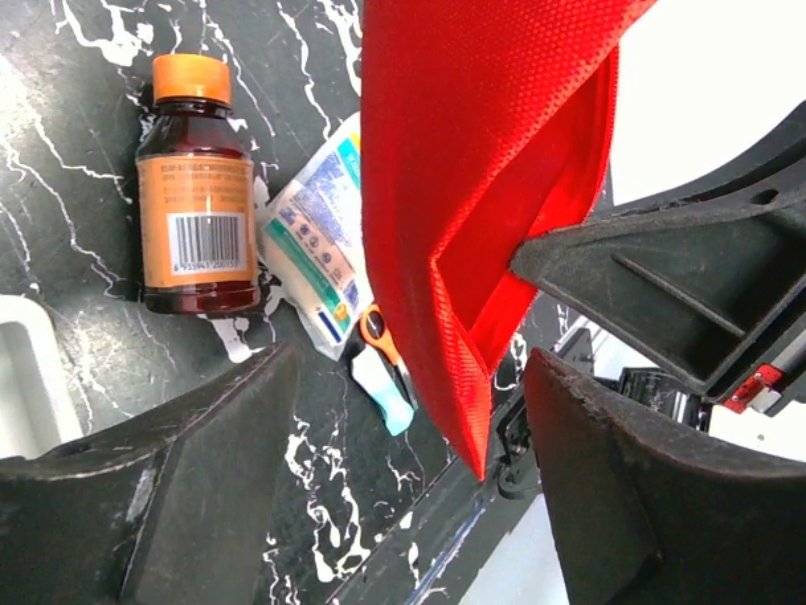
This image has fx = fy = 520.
gap between jaw tips and the red first-aid pouch at pixel [490, 65]? [centimetres] -> 8.3 cm
quick check: the bottle at pixel [195, 168] left or right of the tool tip -> left
From the tips of the fingers, how far forward along the approach axis is the bottle at pixel [195, 168]? [centimetres] -> 7.5 cm
